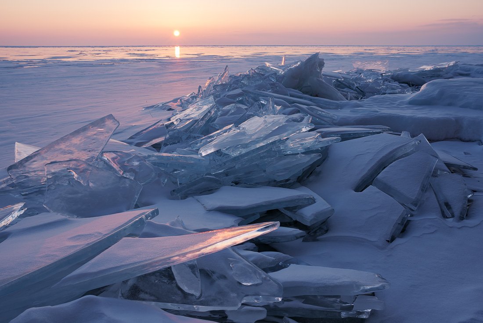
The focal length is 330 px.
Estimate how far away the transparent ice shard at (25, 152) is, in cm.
246.1
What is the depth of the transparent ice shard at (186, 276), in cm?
102.6
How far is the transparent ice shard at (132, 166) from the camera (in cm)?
210.7
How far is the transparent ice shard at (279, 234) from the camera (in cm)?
151.6
